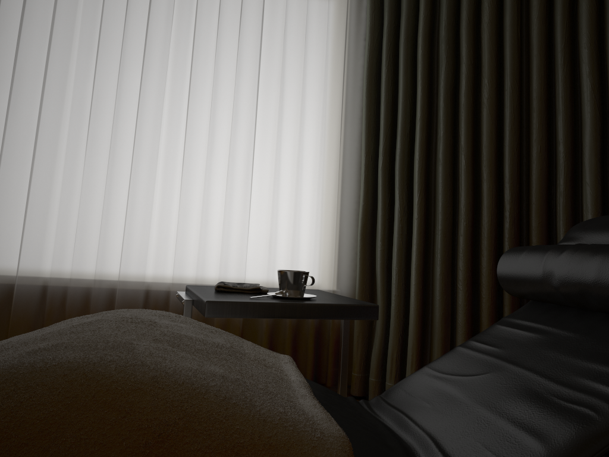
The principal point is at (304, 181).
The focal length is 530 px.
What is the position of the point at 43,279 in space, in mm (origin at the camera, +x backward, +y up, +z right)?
(-2359, -441, -1171)

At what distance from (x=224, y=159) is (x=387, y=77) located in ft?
2.87

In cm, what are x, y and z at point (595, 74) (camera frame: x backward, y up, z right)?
(-203, 41, 112)

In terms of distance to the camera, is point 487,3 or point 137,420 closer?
point 137,420

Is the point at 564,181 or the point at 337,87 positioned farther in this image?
the point at 337,87

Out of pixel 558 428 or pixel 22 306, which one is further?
pixel 22 306

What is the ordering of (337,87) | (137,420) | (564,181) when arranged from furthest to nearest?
(337,87) → (564,181) → (137,420)

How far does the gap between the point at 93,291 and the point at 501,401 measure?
1888mm

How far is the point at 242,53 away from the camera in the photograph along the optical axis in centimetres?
260

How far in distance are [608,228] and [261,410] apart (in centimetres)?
96

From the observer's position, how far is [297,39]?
2.68 metres

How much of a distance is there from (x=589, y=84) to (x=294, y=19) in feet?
4.62

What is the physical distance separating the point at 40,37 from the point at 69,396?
228cm

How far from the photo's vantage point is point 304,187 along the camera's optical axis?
259cm

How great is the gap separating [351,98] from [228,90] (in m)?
0.62

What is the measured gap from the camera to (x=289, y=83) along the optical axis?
2.64 metres

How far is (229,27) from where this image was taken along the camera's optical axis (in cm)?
263

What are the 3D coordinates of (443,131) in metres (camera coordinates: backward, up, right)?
(-2.30, 0.22, 0.61)

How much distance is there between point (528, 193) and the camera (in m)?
2.17

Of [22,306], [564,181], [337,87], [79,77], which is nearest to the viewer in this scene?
[564,181]

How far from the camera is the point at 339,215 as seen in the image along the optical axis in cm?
256

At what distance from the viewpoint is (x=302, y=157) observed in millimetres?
2575

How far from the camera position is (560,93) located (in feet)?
6.87
